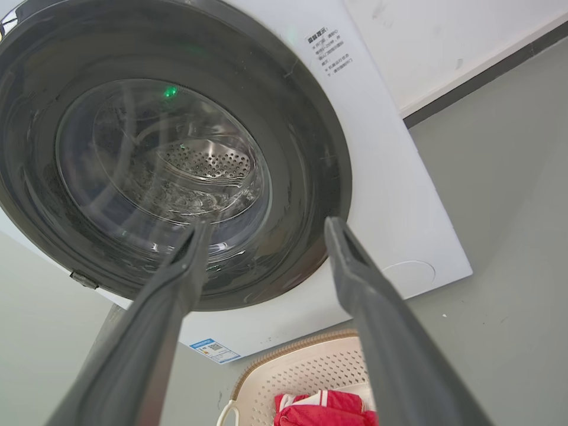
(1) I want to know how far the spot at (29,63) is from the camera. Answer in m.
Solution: around 0.270 m
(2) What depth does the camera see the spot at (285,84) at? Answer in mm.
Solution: around 282 mm
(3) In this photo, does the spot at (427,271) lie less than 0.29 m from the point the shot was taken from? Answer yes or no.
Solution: no
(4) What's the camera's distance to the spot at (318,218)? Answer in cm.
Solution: around 39.7 cm
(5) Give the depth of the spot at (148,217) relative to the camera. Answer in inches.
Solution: around 19.2 in
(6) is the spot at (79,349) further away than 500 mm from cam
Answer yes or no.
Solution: yes
